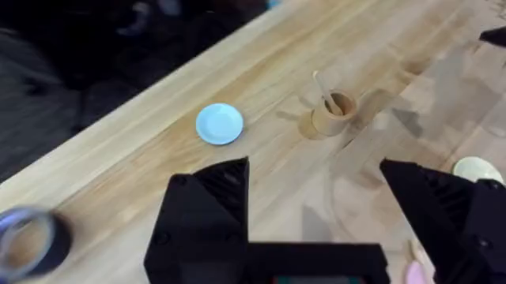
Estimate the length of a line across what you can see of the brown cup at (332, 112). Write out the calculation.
Actual size ≈ 5.4 cm
Edges: (320, 102), (346, 123)
Size in pixels = √((346 − 320)² + (123 − 102)²) = 33 px
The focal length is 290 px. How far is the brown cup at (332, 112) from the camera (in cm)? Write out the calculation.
Distance = focal length × actual size ÷ size in pixels = 290 × 5.4 ÷ 33 = 47.5 cm
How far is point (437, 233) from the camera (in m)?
0.12
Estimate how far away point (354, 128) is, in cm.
51.1
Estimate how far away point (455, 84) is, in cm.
55.9
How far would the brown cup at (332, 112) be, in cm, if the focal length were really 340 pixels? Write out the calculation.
Distance = focal length × actual size ÷ size in pixels = 340 × 5.4 ÷ 33 = 55.6 cm
